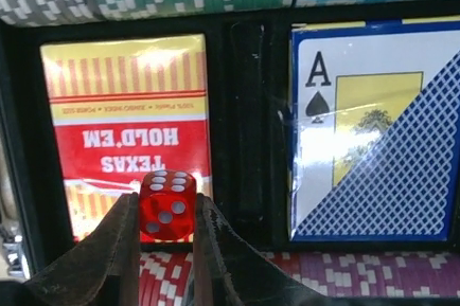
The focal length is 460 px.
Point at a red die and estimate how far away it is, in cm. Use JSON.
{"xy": [167, 195], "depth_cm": 13.6}
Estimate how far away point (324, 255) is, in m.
0.199
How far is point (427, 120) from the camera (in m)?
0.175
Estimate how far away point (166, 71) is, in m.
0.180
